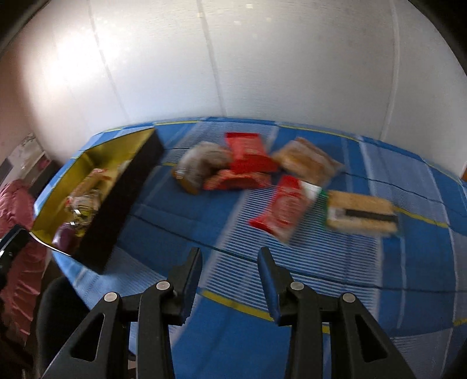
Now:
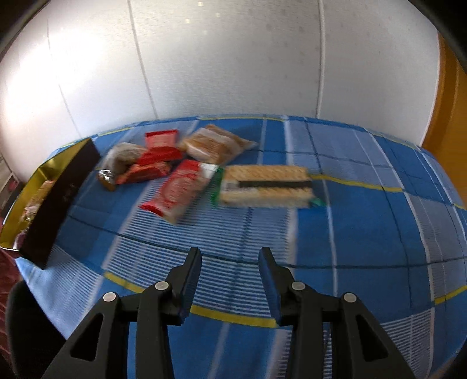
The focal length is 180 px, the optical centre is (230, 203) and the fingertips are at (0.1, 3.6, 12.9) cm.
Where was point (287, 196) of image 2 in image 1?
[379, 228]
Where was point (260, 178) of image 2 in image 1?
[360, 208]
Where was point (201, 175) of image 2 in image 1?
[304, 194]
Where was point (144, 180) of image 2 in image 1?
[236, 189]
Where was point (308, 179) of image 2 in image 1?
[393, 213]
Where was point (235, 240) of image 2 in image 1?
[340, 263]
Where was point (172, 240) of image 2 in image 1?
[285, 261]
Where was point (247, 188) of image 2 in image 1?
[352, 217]
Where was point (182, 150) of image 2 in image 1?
[275, 162]
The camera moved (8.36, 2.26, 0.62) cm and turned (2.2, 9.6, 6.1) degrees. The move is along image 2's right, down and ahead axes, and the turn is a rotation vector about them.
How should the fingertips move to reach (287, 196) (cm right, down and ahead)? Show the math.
In image 1: (379, 228)
Lens distortion: too large to triangulate
Depth ≈ 15.8 cm
Right of the camera ≈ 5.2 cm
Down from the camera ≈ -0.6 cm
Offset = (right, down, depth) − fingertips = (5.2, -0.6, 15.8) − (0.1, 3.6, 12.9) = (5.1, -4.2, 2.9) cm
Between the fingers? no
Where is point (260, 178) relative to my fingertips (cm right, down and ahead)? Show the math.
In image 1: (360, 208)
Lens distortion: too large to triangulate
Depth ≈ 17.3 cm
Right of the camera = (x − centre x) × depth / focal length = (260 − 230) × 17.3 / 180 = 2.9 cm
Down from the camera = (y − centre y) × depth / focal length = (178 − 203) × 17.3 / 180 = -2.4 cm
Offset = (right, down, depth) − fingertips = (2.9, -2.4, 17.3) − (0.1, 3.6, 12.9) = (2.8, -6.0, 4.4) cm
Between the fingers? no
